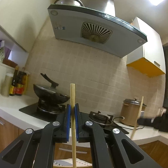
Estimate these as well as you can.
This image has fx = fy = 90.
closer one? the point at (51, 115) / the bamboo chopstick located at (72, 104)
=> The bamboo chopstick located at (72, 104)
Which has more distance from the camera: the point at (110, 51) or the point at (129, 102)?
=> The point at (110, 51)
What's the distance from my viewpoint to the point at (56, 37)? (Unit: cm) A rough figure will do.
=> 89 centimetres
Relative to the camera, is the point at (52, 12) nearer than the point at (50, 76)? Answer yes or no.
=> Yes
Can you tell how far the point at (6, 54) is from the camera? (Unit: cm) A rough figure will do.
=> 78 centimetres
